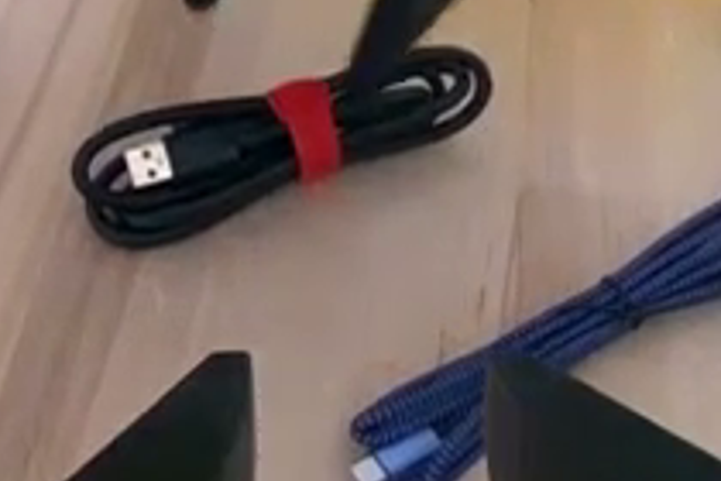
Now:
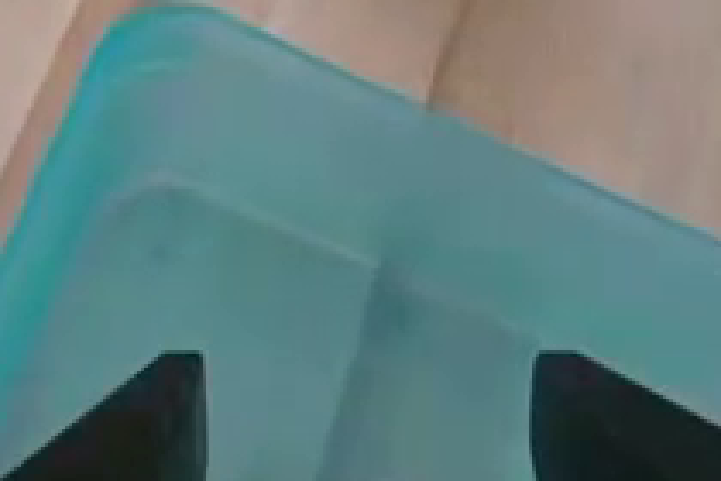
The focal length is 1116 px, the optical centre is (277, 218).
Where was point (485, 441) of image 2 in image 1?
out of view
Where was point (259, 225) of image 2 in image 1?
out of view
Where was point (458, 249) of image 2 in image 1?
out of view
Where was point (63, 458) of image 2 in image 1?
on the gripper
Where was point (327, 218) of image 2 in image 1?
out of view
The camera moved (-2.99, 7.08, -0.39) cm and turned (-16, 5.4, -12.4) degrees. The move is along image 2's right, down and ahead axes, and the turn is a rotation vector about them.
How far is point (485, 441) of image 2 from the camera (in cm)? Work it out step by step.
Same point in image 1: out of view, so can't triangulate
Estimated depth ≈ 26.8 cm
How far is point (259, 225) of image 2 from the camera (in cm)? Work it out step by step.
Same point in image 1: out of view, so can't triangulate
Estimated depth ≈ 27.2 cm
